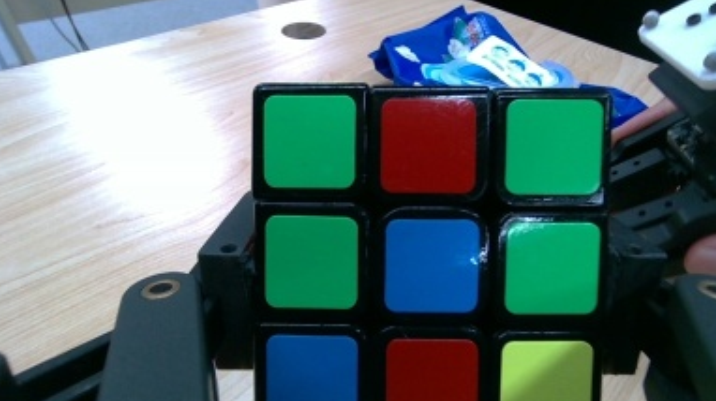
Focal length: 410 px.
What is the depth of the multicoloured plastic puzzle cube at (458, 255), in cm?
7.2
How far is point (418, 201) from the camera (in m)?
0.072
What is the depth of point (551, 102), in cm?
7.0
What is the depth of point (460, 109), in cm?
7.0
